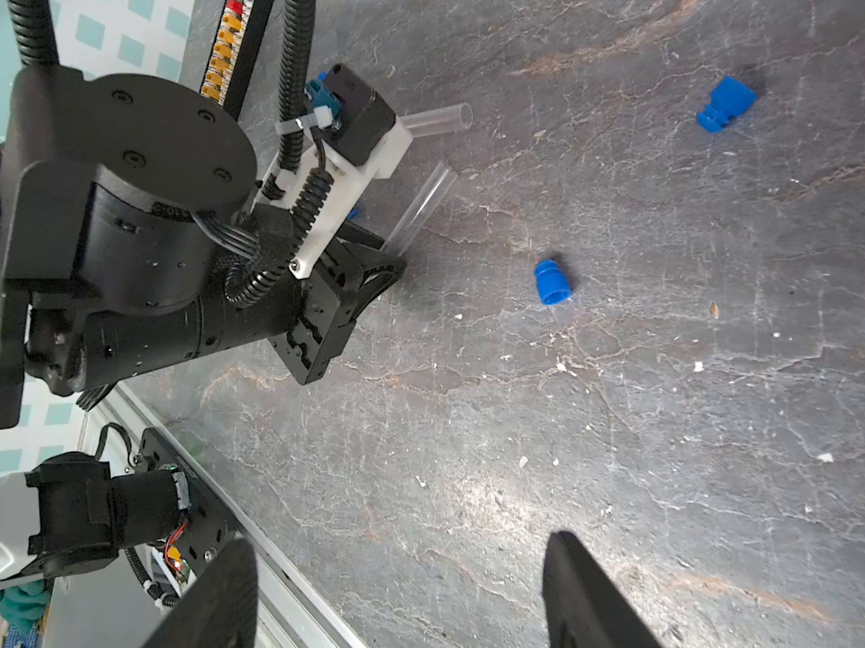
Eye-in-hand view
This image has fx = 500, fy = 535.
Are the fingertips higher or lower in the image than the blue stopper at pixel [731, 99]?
lower
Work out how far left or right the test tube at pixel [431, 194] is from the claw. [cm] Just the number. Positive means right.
2.3
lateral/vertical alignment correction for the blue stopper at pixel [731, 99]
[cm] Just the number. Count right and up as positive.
14.9, 6.2
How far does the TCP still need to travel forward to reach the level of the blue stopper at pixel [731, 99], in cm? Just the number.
17.3
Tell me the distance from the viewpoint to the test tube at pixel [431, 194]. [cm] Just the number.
34.2
